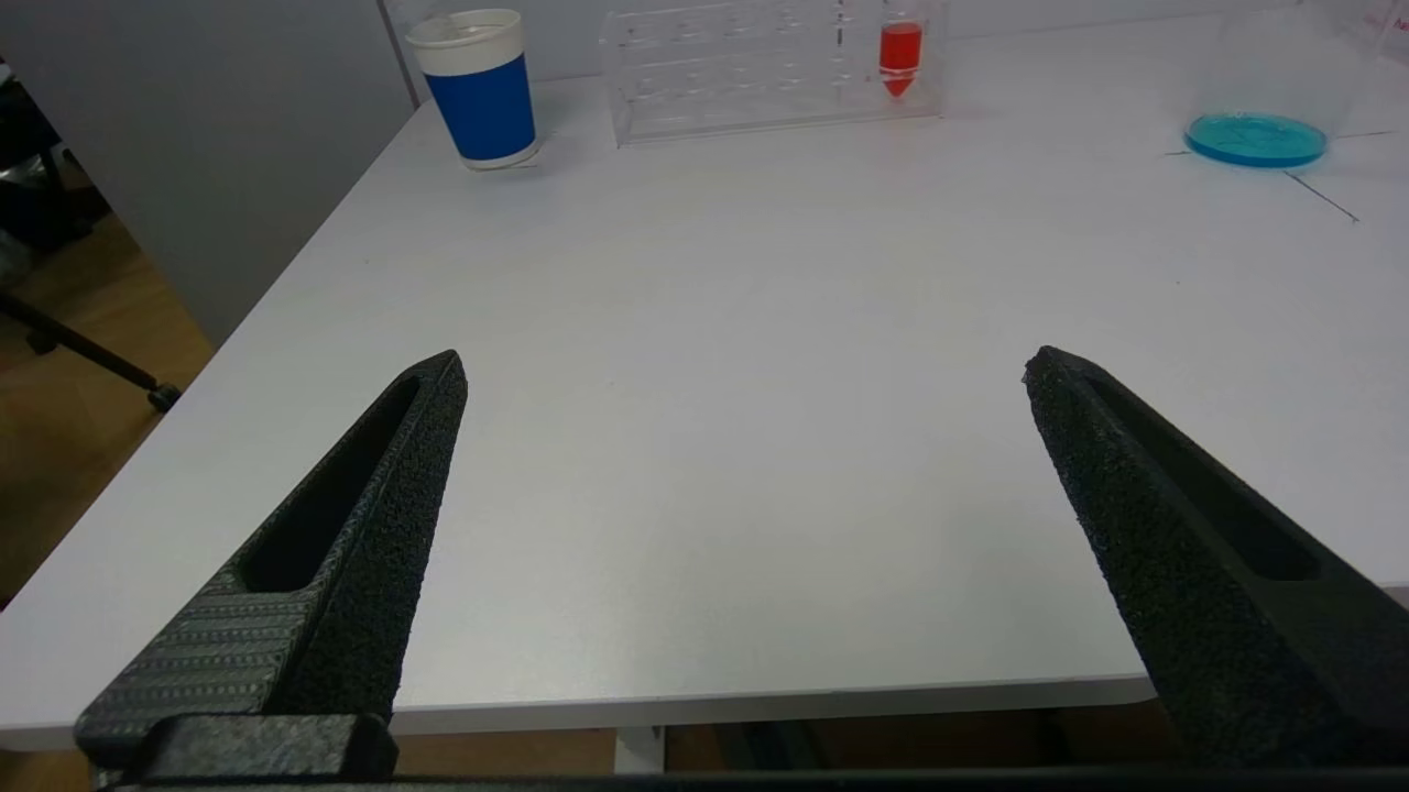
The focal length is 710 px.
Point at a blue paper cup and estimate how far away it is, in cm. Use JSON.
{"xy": [467, 45], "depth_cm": 45.8}
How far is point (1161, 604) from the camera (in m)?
0.084
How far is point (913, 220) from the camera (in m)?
0.396
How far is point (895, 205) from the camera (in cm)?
41.1
